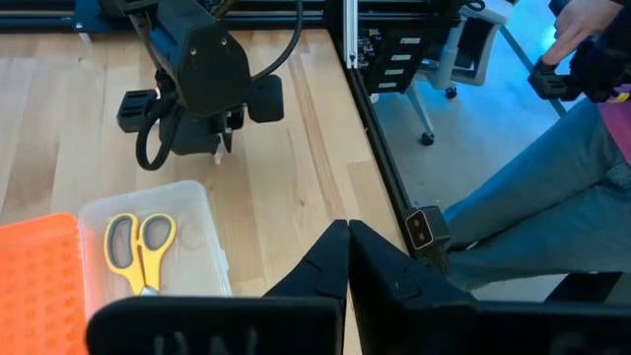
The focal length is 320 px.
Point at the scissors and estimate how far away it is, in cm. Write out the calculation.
Location: (139, 270)
Edges: (105, 240), (162, 257)
Size in the image = sqrt((162 - 105)^2 + (257 - 240)^2) = 59 px
Real size: about 6.7 cm
Distance = focal length * real size / size in the image = 320 * 6.7 / 59 = 36.3 cm
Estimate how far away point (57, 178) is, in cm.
39.2
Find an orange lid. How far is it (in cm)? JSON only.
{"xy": [42, 309], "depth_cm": 31.9}
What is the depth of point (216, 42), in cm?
23.7
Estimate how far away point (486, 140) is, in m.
1.57
